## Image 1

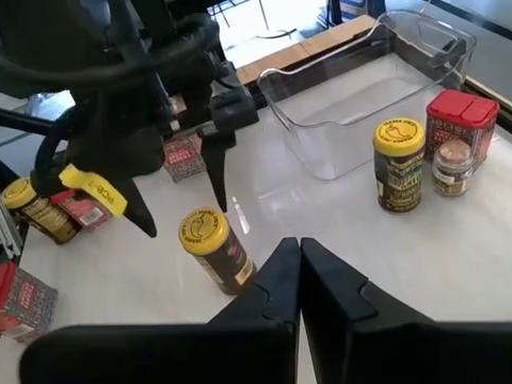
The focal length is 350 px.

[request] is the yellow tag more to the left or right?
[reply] left
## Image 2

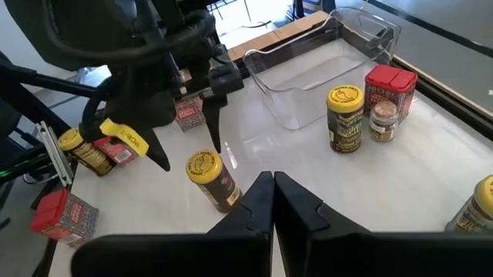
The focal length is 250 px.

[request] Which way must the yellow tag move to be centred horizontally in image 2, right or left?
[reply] right
